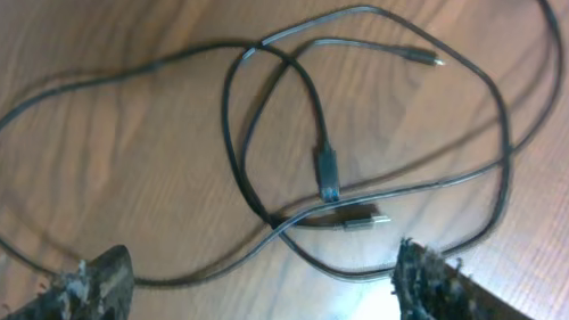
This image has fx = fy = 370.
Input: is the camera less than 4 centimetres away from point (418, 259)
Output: No.
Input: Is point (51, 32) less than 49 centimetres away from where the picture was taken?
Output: Yes.
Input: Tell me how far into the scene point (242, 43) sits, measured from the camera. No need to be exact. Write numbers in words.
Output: Twenty-nine centimetres.
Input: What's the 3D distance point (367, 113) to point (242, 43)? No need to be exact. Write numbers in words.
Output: Eleven centimetres.
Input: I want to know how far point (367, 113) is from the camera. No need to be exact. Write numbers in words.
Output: Thirty centimetres.
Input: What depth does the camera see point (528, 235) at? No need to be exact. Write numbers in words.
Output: Thirty centimetres.
